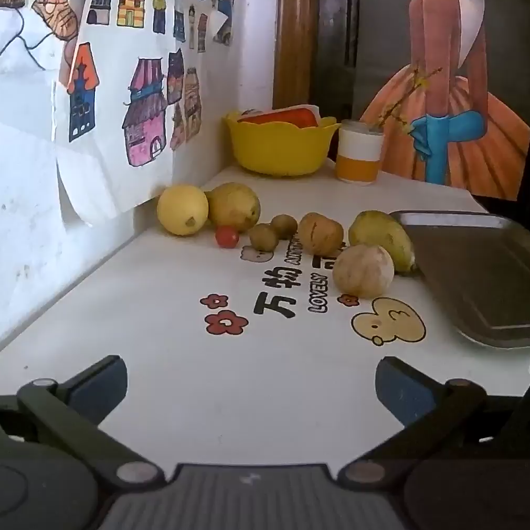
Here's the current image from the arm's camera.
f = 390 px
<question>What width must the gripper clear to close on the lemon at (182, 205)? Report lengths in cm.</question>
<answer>5.4</answer>
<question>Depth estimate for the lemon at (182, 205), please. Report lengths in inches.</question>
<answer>15.5</answer>
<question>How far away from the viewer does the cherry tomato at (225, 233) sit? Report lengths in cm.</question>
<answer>39.1</answer>
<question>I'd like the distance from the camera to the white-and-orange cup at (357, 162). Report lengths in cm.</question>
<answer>64.8</answer>
